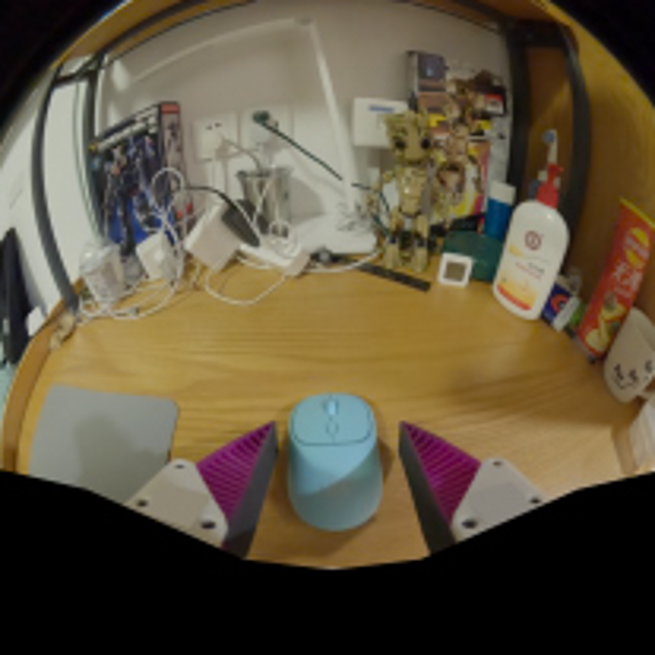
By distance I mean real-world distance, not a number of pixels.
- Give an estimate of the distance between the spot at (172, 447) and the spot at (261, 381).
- approx. 10.6 cm
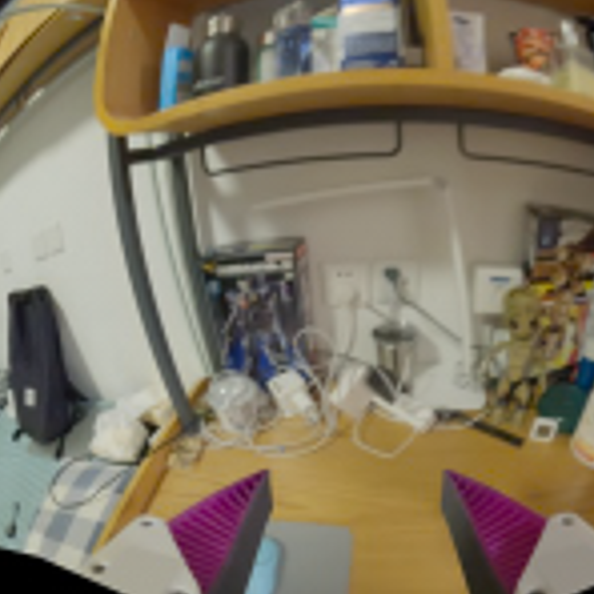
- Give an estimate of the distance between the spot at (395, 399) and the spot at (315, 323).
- approx. 23.5 cm
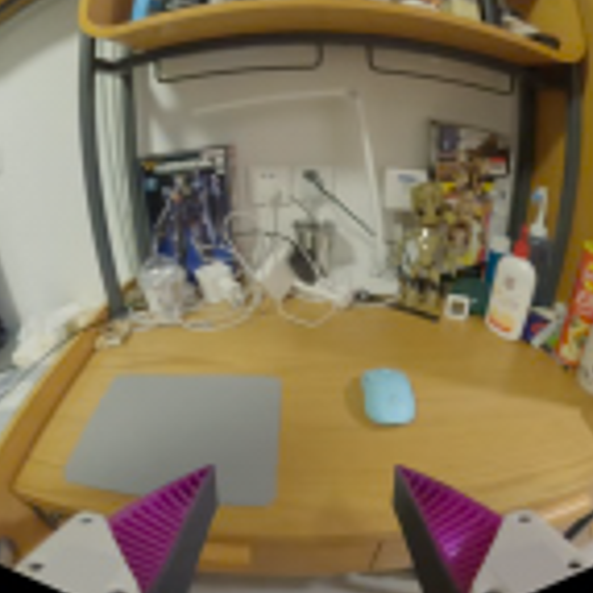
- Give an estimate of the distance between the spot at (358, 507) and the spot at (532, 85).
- approx. 88.5 cm
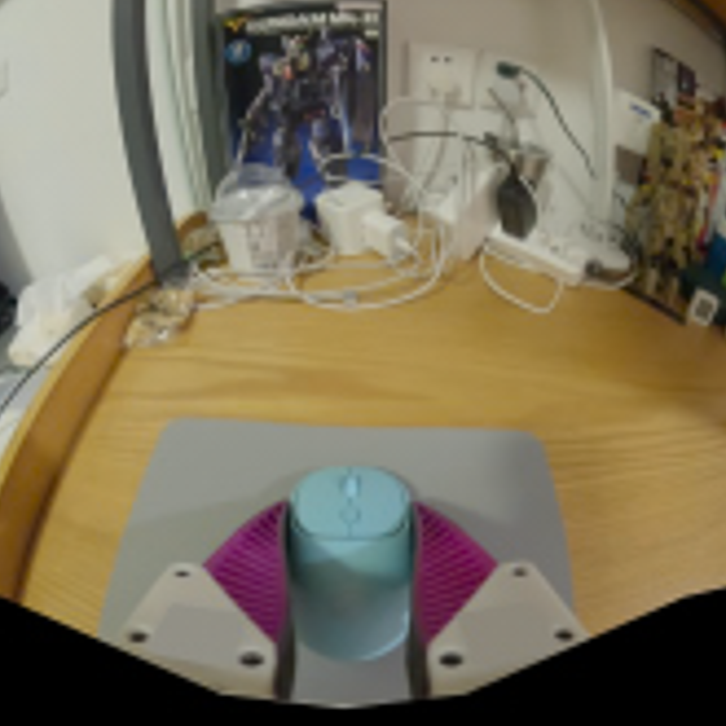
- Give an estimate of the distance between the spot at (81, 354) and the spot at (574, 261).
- approx. 48.8 cm
